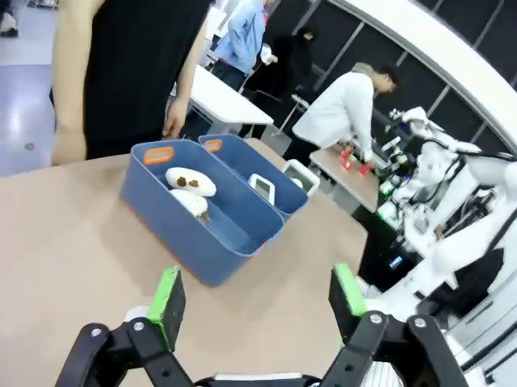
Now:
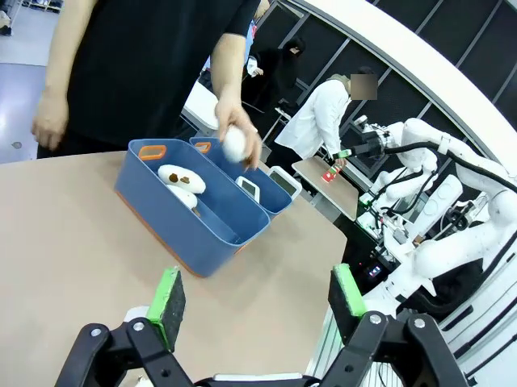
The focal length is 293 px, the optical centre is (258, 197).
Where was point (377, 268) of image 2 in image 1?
[397, 260]
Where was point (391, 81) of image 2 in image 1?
[408, 64]
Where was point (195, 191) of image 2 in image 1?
[205, 194]
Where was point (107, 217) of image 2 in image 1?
[112, 227]
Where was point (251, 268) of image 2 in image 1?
[265, 272]
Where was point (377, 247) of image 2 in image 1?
[398, 238]
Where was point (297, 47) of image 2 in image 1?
[311, 32]
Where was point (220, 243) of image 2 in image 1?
[228, 252]
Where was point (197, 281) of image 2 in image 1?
[206, 290]
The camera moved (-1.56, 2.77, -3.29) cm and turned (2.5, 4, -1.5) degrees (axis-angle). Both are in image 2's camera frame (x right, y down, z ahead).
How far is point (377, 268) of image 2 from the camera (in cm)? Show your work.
In image 1: (397, 260)
Lens distortion: too large to triangulate
Depth ≈ 221.3 cm
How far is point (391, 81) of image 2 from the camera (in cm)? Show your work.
In image 1: (408, 64)
Lens distortion: too large to triangulate
Depth ≈ 385.3 cm
